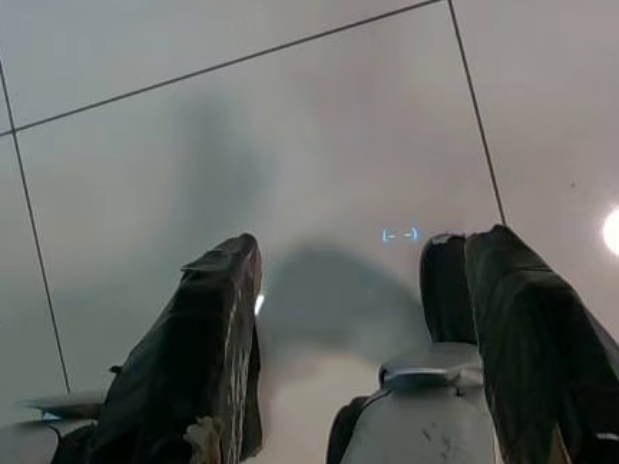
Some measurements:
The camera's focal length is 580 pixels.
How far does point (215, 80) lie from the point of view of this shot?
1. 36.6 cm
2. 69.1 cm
2
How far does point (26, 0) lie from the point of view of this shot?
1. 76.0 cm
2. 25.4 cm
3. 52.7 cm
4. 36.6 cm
1
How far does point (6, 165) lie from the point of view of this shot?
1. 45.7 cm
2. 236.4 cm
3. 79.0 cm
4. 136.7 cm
3
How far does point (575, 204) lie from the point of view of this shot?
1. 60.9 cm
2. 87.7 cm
1
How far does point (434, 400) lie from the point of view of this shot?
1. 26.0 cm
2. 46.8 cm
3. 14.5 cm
1
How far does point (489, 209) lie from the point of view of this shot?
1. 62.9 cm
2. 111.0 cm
1
